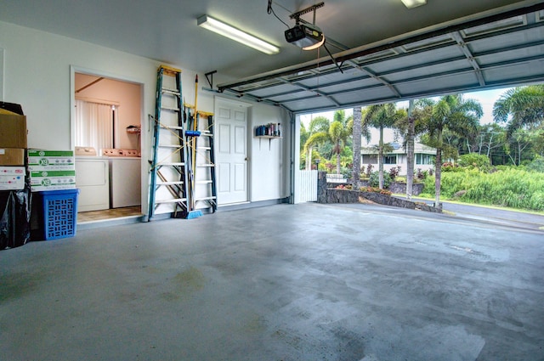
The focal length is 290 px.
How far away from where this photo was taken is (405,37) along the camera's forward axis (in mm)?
3902

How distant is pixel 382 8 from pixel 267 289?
3.70 metres

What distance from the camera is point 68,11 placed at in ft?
12.8

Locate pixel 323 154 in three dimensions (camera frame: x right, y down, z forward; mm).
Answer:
(3920, -2008, 22062)

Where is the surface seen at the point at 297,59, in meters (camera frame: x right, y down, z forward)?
(0.49, -2.39, 5.70)

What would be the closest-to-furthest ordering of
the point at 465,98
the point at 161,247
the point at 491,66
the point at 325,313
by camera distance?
the point at 325,313 < the point at 161,247 < the point at 491,66 < the point at 465,98

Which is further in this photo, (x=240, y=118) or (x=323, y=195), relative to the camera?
(x=323, y=195)

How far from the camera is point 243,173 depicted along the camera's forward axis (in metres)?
7.68

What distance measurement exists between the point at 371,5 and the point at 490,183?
11394 mm

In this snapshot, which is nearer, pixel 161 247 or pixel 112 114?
pixel 161 247

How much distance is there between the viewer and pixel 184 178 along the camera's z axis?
243 inches

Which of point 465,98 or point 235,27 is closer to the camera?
point 235,27

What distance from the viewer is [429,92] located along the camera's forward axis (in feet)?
19.5

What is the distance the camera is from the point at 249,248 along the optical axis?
12.8 feet

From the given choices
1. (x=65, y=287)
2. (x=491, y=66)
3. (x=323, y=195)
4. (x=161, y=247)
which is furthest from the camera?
(x=323, y=195)

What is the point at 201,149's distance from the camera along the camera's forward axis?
21.6 ft

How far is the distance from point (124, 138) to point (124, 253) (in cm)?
473

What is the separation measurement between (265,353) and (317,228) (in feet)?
12.0

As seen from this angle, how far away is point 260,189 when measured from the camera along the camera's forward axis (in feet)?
26.4

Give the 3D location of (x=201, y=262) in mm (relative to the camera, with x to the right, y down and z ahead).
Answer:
(-799, 939, 3297)

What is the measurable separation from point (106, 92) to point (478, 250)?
8206 mm

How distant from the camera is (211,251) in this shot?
3.78 metres

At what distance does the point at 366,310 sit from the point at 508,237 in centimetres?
399
